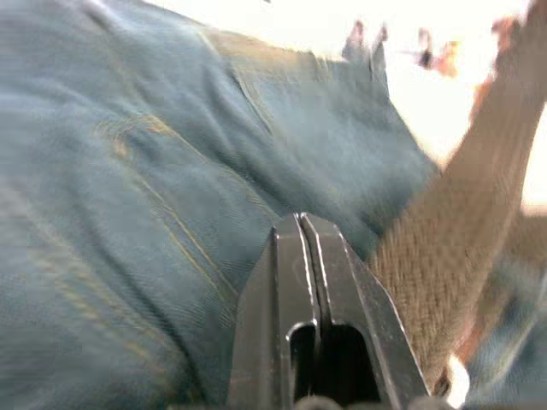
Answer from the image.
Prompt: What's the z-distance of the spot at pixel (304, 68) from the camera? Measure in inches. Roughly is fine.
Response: Estimated at 12 inches.

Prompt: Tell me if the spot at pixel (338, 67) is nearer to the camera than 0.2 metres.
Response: No.

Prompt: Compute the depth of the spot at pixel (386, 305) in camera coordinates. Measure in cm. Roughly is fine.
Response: I'd estimate 6 centimetres.

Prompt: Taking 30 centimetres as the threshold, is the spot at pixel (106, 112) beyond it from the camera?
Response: No.

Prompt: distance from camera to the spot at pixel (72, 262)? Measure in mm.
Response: It's 104 millimetres away.

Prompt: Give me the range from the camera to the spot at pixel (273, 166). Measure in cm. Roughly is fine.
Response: It's roughly 18 centimetres from the lens.

